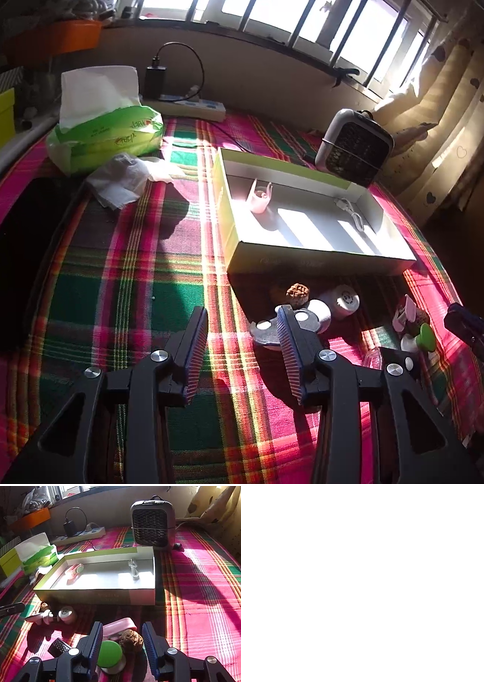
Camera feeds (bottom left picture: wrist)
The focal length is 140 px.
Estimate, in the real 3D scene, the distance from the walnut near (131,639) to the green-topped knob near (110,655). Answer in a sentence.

Measured point to point, the walnut near (131,639) and the green-topped knob near (110,655) are 29 millimeters apart.

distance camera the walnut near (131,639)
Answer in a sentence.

From where the picture was taken, the walnut near (131,639) is about 141 millimeters away.

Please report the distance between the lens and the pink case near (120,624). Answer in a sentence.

The camera sees the pink case near (120,624) at a depth of 167 millimeters.

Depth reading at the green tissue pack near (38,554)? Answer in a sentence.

By my estimate, the green tissue pack near (38,554) is 405 millimeters from the camera.

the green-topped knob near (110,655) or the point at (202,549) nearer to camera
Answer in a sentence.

Comparing the green-topped knob near (110,655) with the point at (202,549), the nearer to the camera is the green-topped knob near (110,655).

